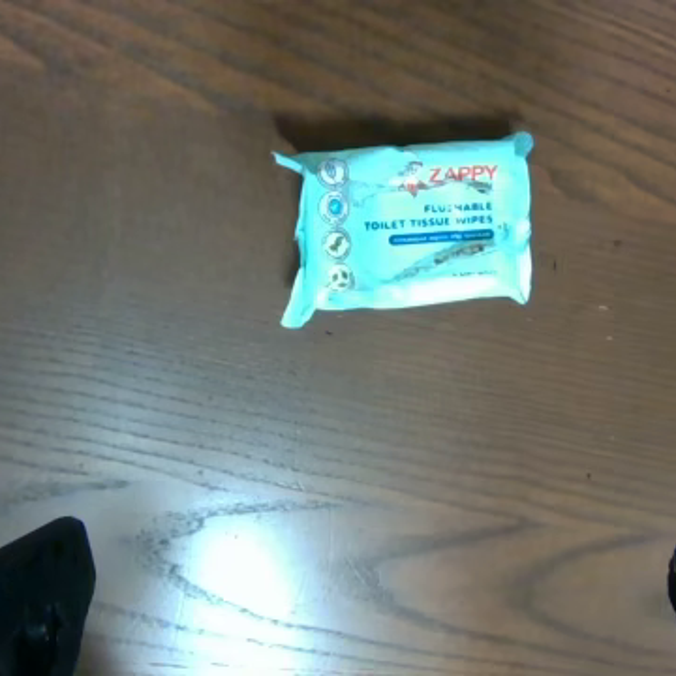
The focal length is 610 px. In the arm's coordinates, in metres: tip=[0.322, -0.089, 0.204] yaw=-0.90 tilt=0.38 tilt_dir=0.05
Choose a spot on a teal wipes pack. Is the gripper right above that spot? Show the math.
Teal wipes pack: at (408, 224)
Going straight down, the gripper lands at: (275, 344)
Offset right in the image ≈ 0.057 m
Offset up in the image ≈ 0.058 m
Image right, in the arm's axes = (cos(yaw), sin(yaw)) = (cos(-0.90), sin(-0.90)) = (0.622, -0.783)
Image up, in the arm's axes = (-sin(yaw), cos(yaw)) = (0.783, 0.622)
Move = offset right · image right + offset up · image up = 0.057 · (0.622, -0.783) + 0.058 · (0.783, 0.622) = (0.081, -0.009) m
New position = tip + move = (0.322, -0.089) + (0.081, -0.009) = (0.403, -0.098) m
Distance to move = √(0.081² + (-0.009)²) = 0.081 m
Lined up (within 0.02 m)? 0.081 ≥ 0.02, so no
